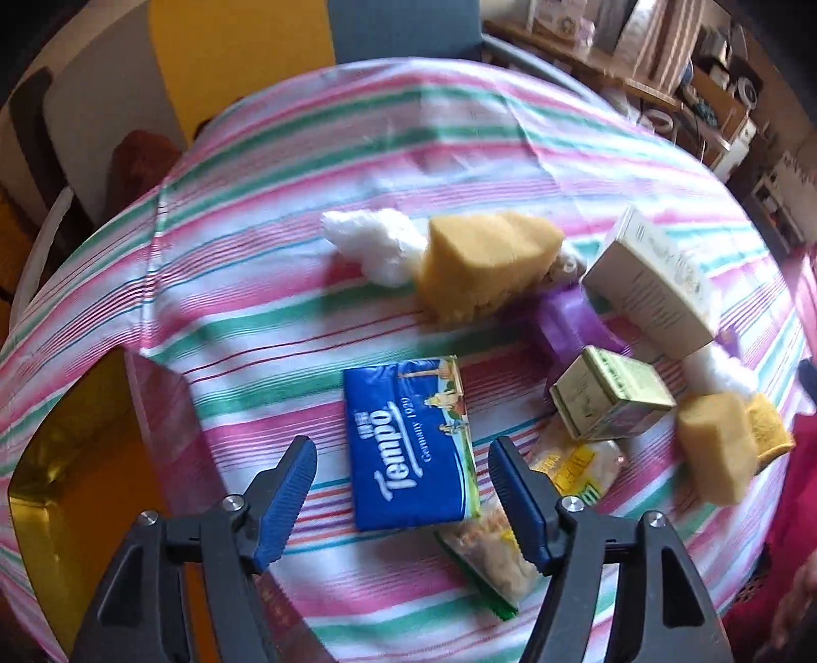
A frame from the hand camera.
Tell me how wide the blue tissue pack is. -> Around 52 mm.
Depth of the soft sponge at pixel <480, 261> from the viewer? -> Around 121 mm.
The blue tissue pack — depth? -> Around 133 mm.
